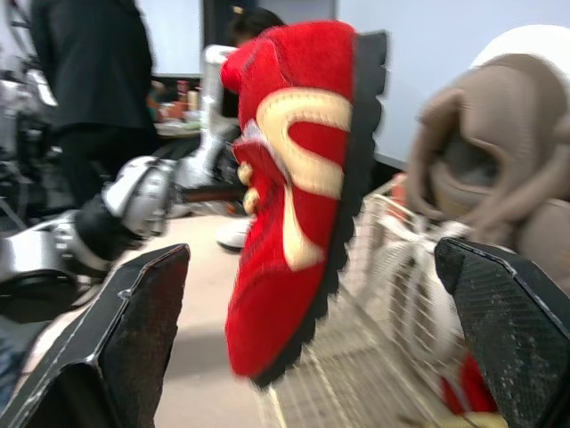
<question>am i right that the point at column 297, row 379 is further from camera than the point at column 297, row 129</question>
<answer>yes</answer>
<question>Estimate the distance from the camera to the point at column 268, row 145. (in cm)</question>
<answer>12.9cm</answer>
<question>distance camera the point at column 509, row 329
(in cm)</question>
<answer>7.1cm</answer>
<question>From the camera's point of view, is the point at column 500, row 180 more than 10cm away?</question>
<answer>yes</answer>
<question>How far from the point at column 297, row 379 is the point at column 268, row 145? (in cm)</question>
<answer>27.8cm</answer>
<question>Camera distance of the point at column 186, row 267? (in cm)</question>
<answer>10.0cm</answer>
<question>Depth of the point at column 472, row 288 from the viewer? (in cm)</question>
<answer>8.5cm</answer>
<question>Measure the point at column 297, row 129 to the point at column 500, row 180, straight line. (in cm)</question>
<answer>14.1cm</answer>
